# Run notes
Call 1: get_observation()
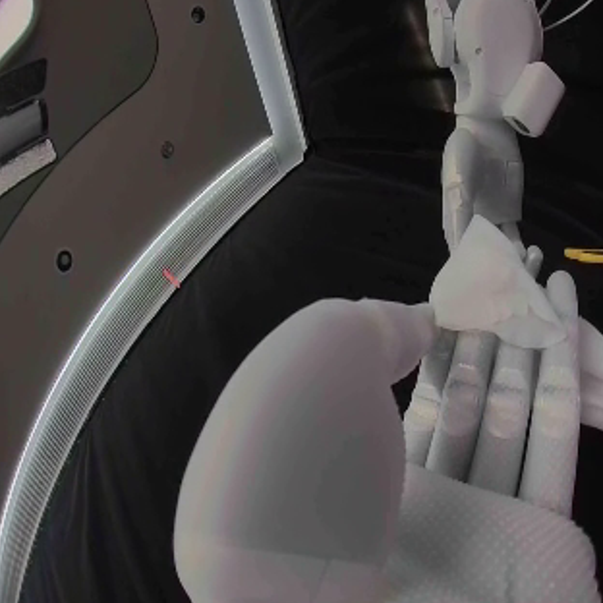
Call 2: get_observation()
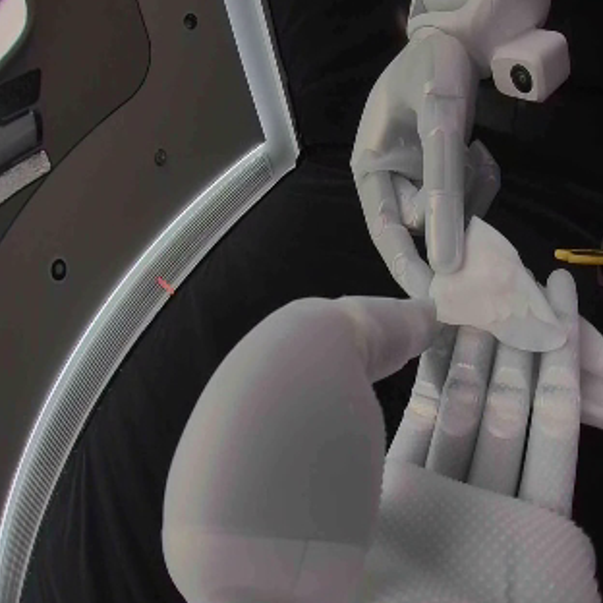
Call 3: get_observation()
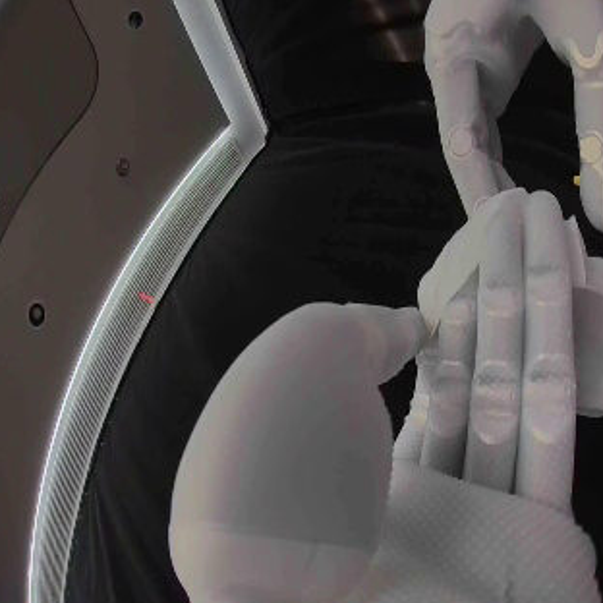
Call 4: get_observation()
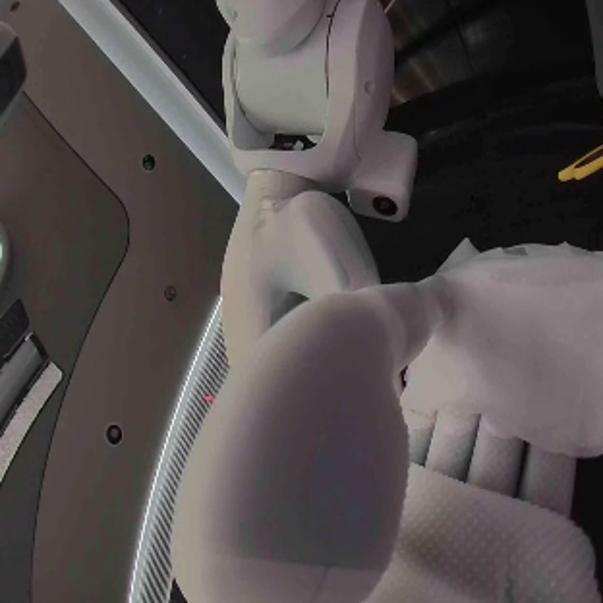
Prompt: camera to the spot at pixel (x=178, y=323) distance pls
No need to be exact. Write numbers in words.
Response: One hundred twenty-nine centimetres

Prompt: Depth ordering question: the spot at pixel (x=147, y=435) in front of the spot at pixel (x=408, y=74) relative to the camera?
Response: No

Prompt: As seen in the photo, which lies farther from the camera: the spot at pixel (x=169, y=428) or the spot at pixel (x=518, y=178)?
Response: The spot at pixel (x=169, y=428)

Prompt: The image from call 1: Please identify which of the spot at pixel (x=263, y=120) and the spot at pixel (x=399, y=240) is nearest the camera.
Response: The spot at pixel (x=399, y=240)

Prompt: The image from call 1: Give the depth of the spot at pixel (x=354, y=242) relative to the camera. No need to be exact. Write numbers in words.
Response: Ninety-eight centimetres

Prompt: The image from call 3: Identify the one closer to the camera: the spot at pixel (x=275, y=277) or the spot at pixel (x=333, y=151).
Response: The spot at pixel (x=275, y=277)

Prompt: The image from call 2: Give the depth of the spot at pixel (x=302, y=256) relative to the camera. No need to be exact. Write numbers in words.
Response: One hundred six centimetres

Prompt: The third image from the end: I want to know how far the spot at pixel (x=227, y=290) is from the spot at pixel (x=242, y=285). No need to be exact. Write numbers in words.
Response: Eight centimetres

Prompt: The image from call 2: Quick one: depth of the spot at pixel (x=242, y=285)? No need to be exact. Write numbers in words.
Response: One hundred eleven centimetres

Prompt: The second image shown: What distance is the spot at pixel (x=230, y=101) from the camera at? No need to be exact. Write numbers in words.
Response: One hundred twenty-seven centimetres

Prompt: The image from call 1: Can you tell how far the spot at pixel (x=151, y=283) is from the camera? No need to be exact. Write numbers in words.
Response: One hundred twenty-two centimetres

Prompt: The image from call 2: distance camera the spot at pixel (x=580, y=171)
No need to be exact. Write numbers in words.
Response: Fifty-nine centimetres

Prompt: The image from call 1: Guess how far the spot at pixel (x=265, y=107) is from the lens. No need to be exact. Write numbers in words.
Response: One hundred thirty-six centimetres

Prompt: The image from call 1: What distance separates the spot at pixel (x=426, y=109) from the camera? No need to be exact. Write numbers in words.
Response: Ninety-nine centimetres

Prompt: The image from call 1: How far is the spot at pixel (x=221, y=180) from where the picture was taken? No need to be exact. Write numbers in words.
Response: One hundred thirty-three centimetres

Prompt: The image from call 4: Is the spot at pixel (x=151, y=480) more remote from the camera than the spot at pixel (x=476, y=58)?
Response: Yes

